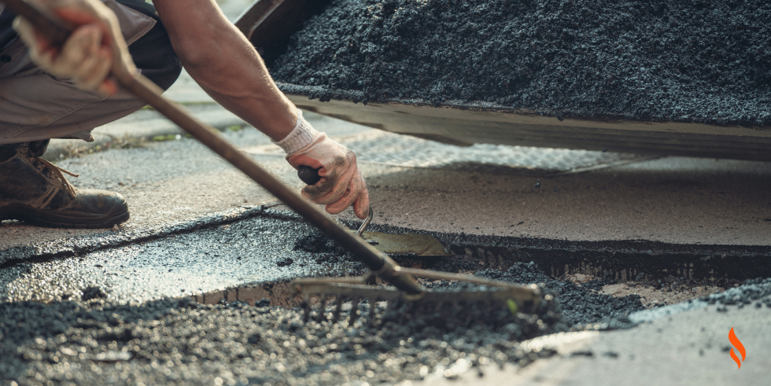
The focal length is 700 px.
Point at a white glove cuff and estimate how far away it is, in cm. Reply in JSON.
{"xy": [298, 136], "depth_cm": 110.7}
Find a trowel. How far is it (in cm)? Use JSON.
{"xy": [387, 239], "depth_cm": 117.7}
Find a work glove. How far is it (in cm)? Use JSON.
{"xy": [330, 169], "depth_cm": 109.7}
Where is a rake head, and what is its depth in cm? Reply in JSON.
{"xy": [420, 303], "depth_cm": 84.9}
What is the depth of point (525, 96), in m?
1.140
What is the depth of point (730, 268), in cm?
108.1
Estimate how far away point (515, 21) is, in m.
1.178
